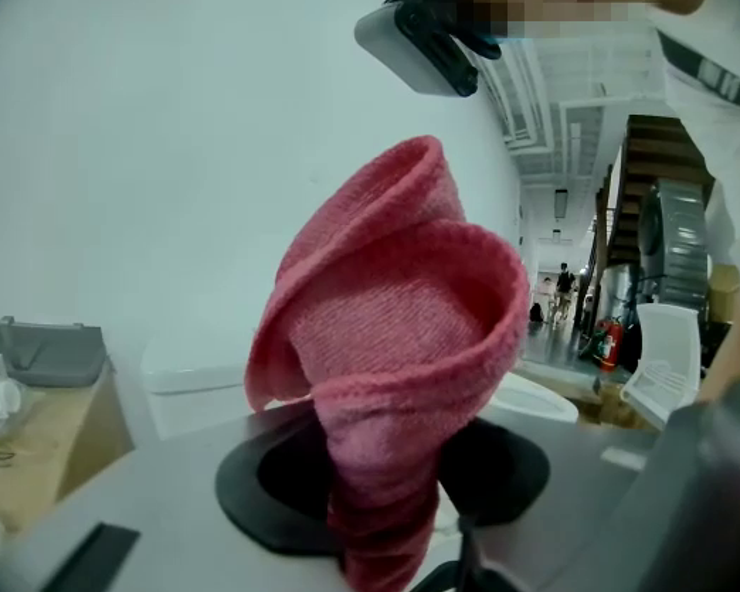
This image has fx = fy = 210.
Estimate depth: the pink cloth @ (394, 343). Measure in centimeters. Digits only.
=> 5.8
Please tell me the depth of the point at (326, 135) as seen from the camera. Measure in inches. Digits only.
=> 19.4
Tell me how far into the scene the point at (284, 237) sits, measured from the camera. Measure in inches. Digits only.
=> 18.3
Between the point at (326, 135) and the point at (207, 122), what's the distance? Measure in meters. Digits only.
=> 0.300
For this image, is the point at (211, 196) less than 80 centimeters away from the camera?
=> yes
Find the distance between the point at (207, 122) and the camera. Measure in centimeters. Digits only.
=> 29.7
